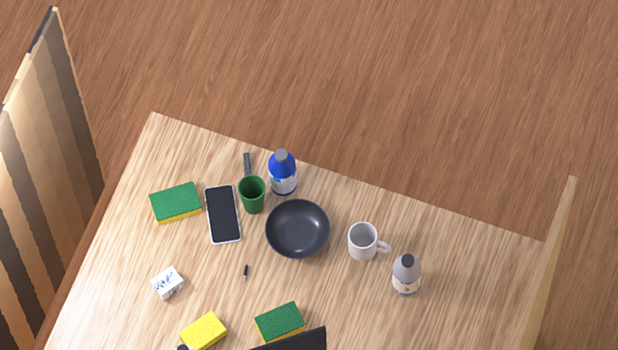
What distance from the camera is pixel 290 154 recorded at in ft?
15.362

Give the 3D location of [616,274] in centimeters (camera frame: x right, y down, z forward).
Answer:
(81.9, 26.5, 533.6)

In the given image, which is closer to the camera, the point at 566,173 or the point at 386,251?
the point at 386,251

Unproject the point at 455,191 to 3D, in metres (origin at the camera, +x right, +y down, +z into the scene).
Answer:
(0.397, 0.045, 5.443)

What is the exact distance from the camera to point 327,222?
185.50 inches

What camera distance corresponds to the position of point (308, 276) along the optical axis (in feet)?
15.405

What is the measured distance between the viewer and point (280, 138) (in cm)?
551.8

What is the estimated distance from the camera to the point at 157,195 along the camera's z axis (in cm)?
475.5

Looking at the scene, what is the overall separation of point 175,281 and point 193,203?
0.203 m

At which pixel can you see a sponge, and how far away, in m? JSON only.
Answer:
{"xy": [203, 332], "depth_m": 4.604}

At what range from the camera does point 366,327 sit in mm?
4642

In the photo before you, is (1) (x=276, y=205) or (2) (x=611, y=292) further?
(2) (x=611, y=292)

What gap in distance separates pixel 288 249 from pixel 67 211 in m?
0.751

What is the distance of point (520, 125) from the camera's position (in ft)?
18.109

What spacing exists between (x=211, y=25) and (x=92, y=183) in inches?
24.94

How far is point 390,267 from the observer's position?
4700 mm

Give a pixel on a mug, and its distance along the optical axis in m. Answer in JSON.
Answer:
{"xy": [364, 241], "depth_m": 4.724}

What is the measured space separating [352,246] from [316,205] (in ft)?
0.482
